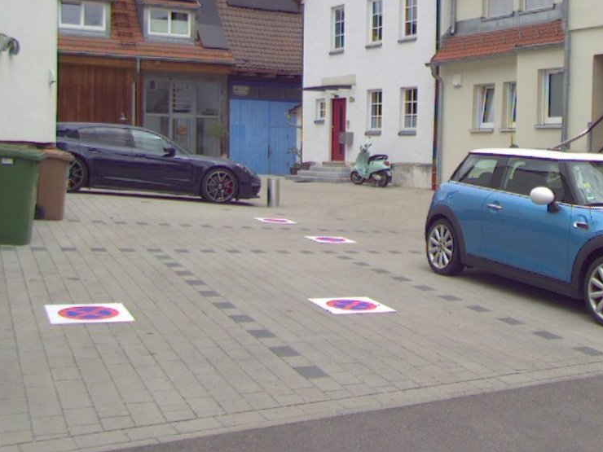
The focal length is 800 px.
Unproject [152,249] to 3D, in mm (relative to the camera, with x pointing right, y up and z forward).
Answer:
(-1635, -247, 9015)

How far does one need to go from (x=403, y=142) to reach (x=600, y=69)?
29.0ft

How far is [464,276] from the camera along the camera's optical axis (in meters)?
8.39

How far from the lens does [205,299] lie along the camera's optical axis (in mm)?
6692

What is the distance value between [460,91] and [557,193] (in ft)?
43.9

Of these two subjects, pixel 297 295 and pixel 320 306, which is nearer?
pixel 320 306

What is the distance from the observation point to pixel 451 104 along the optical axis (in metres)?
20.6

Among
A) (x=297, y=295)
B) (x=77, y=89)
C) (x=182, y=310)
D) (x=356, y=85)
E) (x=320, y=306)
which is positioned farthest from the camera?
(x=77, y=89)

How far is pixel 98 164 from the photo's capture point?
1583 cm

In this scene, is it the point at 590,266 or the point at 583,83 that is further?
the point at 583,83

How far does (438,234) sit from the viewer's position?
883 cm

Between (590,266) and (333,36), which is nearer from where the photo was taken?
(590,266)

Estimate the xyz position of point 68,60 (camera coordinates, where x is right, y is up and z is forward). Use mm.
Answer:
(-8726, 5955, 30254)

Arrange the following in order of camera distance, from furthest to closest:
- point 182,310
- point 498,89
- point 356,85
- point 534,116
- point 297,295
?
point 356,85, point 498,89, point 534,116, point 297,295, point 182,310

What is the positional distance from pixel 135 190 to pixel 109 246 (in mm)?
7688

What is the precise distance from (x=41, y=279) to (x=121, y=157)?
919cm

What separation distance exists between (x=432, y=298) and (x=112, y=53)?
25.3 meters

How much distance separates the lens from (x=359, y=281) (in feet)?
25.9

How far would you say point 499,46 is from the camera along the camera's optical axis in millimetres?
18456

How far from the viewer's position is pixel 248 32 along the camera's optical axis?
111ft

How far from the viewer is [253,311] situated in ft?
21.0

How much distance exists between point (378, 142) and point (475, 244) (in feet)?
51.1

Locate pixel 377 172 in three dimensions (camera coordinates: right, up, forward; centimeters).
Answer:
(215, 144, 2239)
